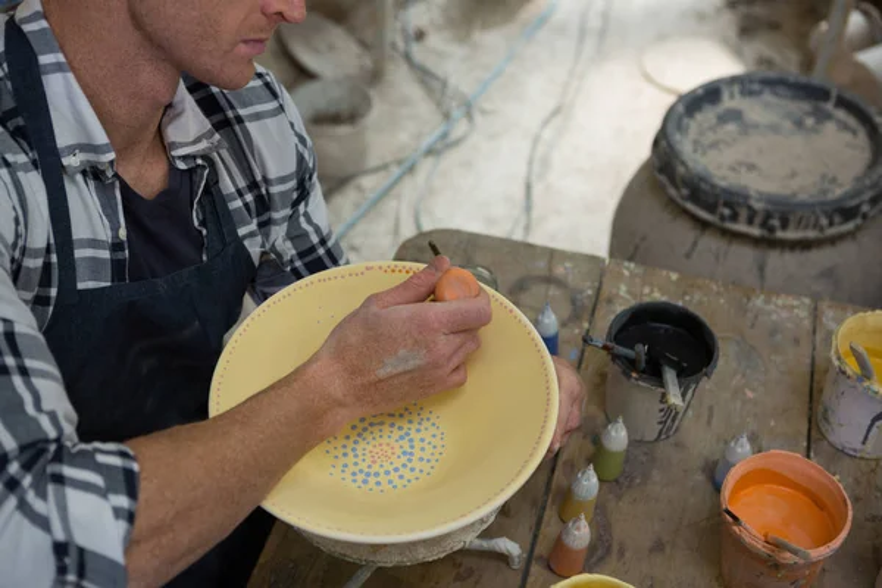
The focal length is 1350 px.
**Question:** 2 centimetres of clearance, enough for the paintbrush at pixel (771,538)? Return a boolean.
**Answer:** True

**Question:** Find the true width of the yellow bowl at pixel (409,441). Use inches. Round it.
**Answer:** Looks like 12 inches.

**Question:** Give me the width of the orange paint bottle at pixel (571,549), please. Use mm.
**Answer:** Around 31 millimetres across.

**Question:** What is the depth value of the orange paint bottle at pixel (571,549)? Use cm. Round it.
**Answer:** 123 centimetres or so.

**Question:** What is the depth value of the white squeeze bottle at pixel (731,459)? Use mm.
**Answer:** Around 1296 millimetres.

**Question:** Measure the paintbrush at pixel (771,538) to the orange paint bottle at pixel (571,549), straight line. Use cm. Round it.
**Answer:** About 18 centimetres, straight-line.

